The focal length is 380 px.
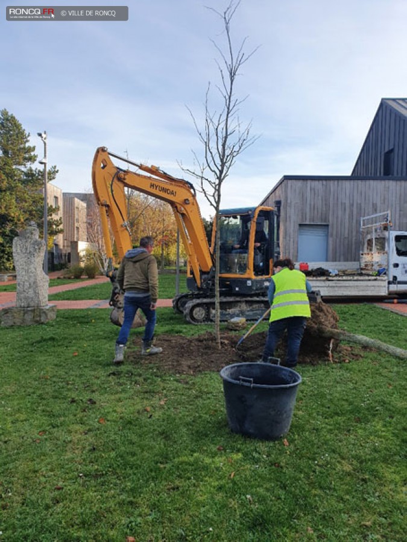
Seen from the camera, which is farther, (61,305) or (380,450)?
(61,305)

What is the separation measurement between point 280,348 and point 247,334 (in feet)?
1.93

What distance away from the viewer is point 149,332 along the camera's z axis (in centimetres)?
635

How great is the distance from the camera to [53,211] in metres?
31.0

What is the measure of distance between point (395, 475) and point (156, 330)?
6.13 m

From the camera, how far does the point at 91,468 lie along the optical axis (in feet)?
10.2

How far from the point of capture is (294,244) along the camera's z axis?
53.1ft

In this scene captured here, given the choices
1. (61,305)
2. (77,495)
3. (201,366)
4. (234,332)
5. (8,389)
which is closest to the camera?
(77,495)

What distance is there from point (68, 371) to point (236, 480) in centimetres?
352

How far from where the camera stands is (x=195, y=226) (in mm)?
9594

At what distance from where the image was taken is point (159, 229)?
3200cm

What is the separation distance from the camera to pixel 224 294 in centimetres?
1013

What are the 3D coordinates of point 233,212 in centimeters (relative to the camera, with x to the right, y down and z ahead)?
(78, -151, 1001)

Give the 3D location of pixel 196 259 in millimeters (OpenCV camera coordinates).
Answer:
(-187, -289, 9961)

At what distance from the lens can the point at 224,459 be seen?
323 cm

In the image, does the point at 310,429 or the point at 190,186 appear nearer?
the point at 310,429

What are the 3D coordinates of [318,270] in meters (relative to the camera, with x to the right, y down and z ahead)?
(4.26, -0.01, 14.30)

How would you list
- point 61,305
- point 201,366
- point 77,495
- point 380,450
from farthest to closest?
point 61,305 > point 201,366 > point 380,450 > point 77,495

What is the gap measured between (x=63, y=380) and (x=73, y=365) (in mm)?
735

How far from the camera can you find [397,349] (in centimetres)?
643

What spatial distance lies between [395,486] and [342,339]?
13.7 ft

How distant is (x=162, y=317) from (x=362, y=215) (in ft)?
35.0

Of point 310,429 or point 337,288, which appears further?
point 337,288
